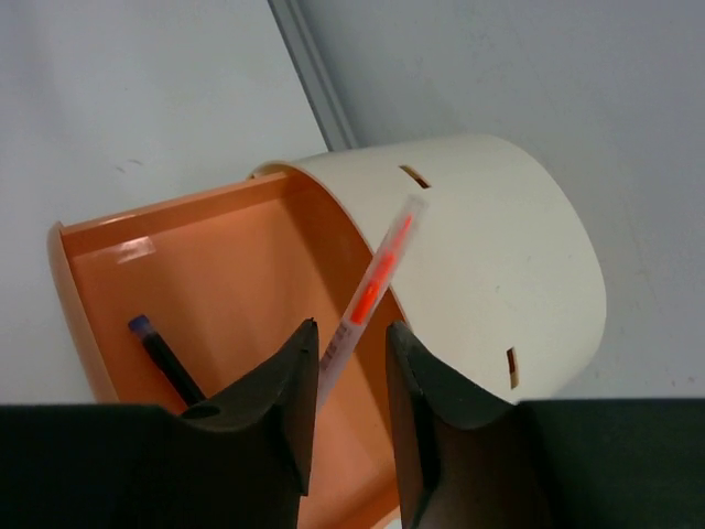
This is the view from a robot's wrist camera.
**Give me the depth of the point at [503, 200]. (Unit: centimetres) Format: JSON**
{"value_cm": 25.5}

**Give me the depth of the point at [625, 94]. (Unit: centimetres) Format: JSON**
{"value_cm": 32.5}

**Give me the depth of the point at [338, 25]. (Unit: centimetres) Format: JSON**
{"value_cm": 57.7}

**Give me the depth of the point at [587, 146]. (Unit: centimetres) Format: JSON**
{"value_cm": 35.4}

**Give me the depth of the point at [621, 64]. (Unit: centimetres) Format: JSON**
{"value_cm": 32.3}

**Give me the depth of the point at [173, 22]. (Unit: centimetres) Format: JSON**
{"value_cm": 49.8}

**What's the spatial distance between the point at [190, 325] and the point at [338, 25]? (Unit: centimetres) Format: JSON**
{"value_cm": 50.6}

